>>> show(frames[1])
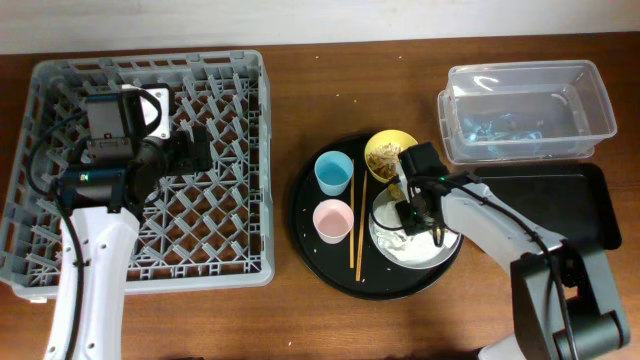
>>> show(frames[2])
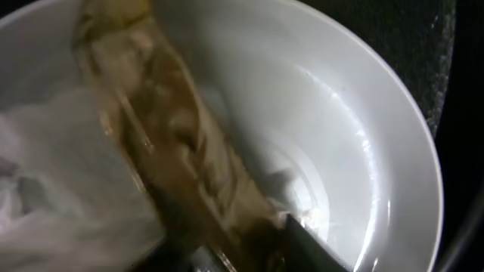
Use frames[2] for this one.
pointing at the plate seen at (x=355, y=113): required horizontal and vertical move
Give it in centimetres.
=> 4.6 cm right, 3.9 cm up
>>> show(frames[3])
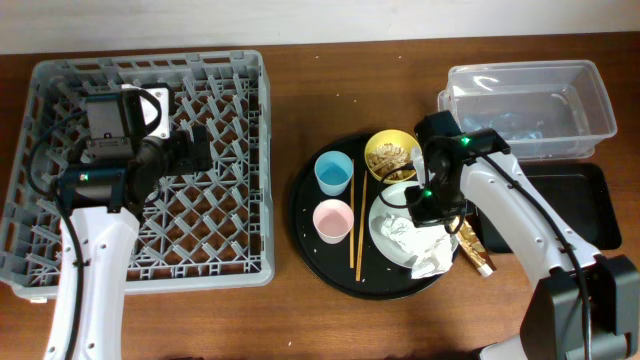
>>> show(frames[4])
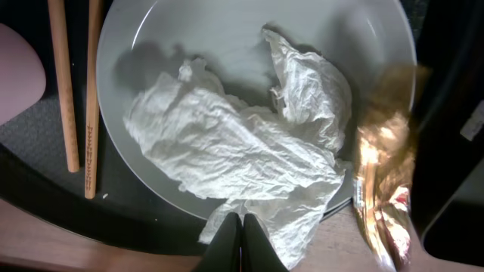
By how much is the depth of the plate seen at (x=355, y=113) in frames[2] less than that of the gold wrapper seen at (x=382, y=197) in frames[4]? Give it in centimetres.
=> 6.8 cm
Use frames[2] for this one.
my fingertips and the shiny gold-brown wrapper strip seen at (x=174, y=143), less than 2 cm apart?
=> no
